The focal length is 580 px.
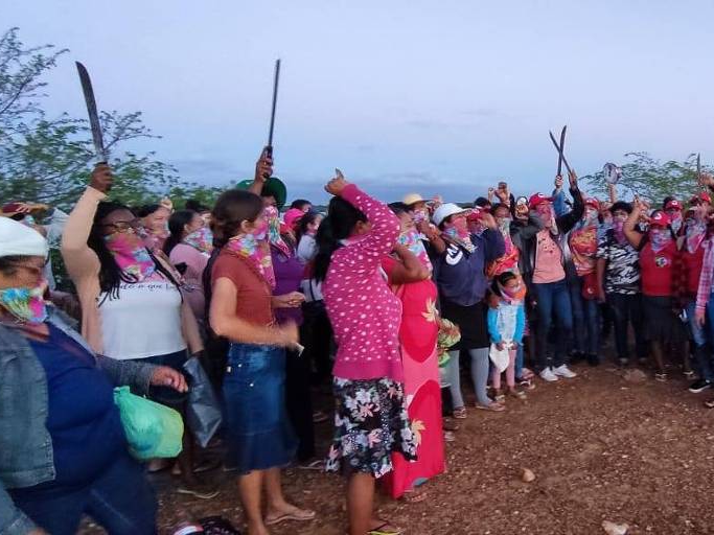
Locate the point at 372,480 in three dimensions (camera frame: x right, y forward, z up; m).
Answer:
(0.08, 3.14, -1.15)

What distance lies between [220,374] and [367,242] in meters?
1.85

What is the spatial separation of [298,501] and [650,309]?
412 centimetres

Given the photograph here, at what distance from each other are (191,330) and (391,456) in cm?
147

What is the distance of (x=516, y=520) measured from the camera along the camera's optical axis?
3.50 meters

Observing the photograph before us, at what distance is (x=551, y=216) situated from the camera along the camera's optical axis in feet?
20.5

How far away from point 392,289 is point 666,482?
2219 millimetres

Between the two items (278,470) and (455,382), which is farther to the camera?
(455,382)

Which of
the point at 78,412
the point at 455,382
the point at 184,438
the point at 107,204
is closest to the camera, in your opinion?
the point at 78,412

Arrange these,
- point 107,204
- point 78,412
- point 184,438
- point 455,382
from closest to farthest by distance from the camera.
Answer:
1. point 78,412
2. point 107,204
3. point 184,438
4. point 455,382

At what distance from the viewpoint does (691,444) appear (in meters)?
4.45

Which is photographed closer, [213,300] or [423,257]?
[213,300]

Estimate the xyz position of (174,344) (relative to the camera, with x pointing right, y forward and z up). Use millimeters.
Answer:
(-1137, 3606, -478)

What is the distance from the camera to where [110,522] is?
84.9 inches

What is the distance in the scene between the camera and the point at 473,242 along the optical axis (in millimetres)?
5204

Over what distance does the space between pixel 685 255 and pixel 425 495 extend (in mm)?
3564

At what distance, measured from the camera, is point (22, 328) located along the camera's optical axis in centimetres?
188

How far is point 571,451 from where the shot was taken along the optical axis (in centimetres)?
443

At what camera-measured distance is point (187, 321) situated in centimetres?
367

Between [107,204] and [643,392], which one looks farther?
[643,392]

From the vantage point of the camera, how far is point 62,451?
191cm

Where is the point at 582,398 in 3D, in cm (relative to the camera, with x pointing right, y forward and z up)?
(216, 558, -126)

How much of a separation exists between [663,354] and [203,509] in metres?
4.98
